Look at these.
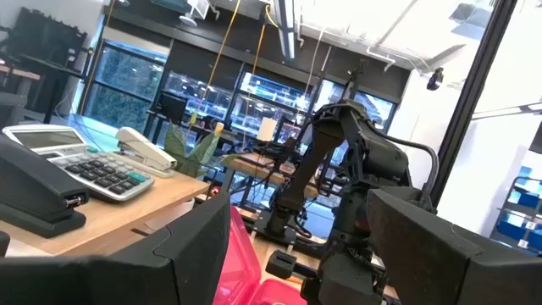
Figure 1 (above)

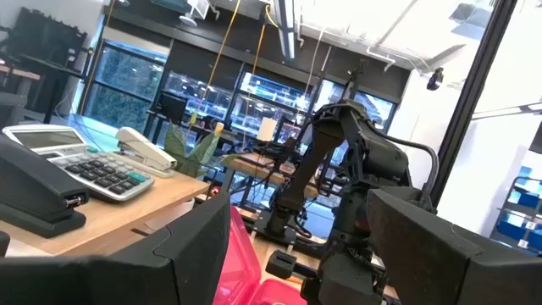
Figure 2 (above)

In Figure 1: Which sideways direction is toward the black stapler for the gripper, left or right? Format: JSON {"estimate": "left"}
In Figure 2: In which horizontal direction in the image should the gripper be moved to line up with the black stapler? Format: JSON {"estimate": "left"}
